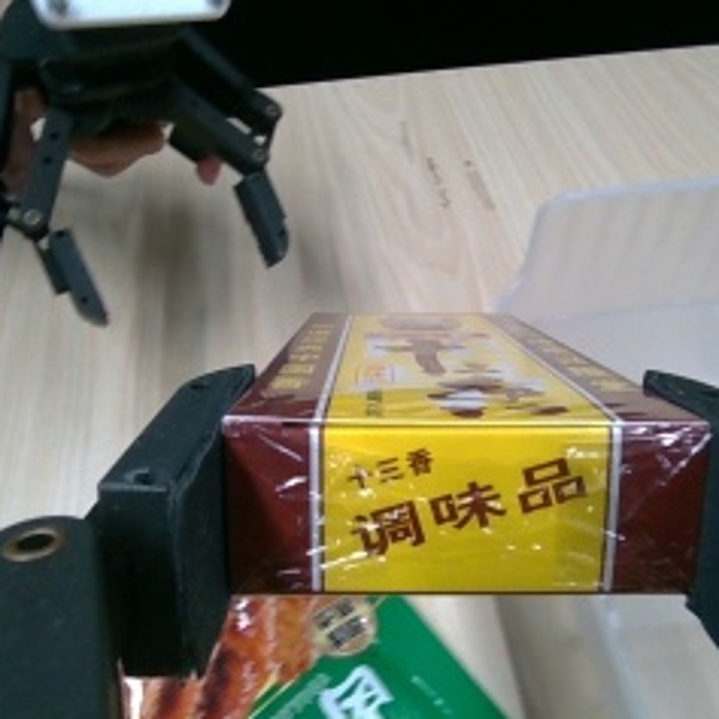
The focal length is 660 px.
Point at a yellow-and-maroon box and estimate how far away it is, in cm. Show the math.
Location: (456, 462)
Edge pixels: (229, 453), (705, 453)
Apparent span = 705 - 229 = 476 px
Physical span: about 5.7 cm
Distance from the camera = focal length * physical span / apparent span = 660 * 5.7 / 476 = 7.9 cm
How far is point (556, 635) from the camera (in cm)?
24.8
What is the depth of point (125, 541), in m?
0.067
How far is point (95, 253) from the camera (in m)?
0.378
